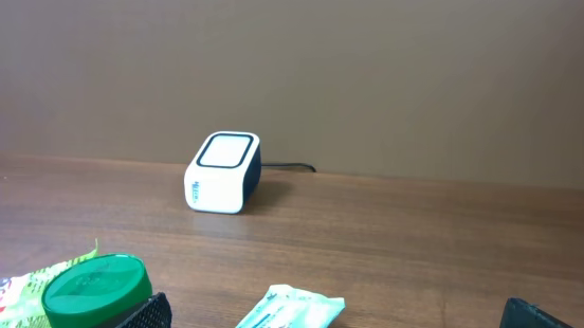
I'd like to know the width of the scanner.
Approx. 11.2 cm.
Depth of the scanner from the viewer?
Approx. 49.0 cm.
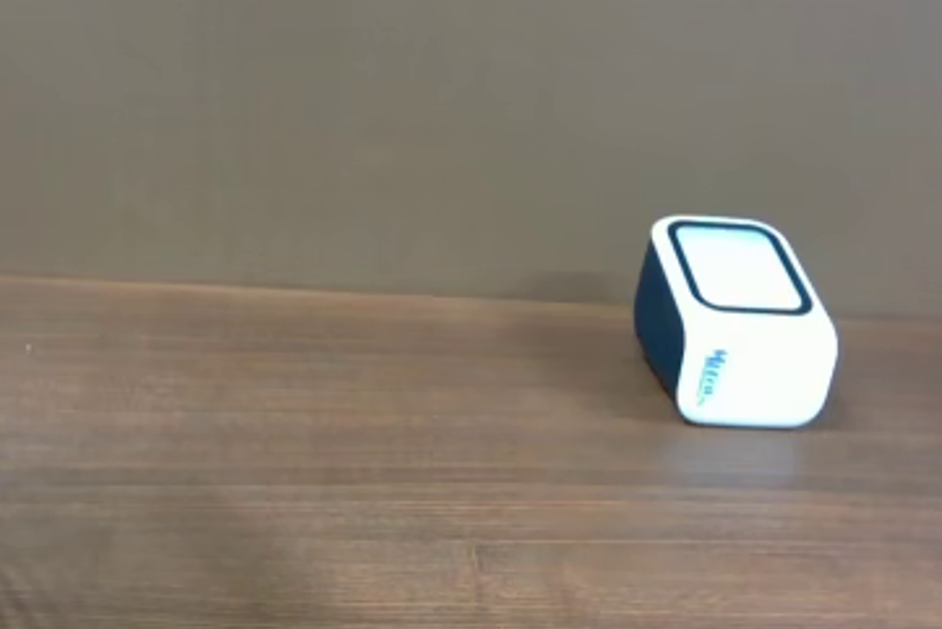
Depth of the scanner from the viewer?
Approx. 47.1 cm.
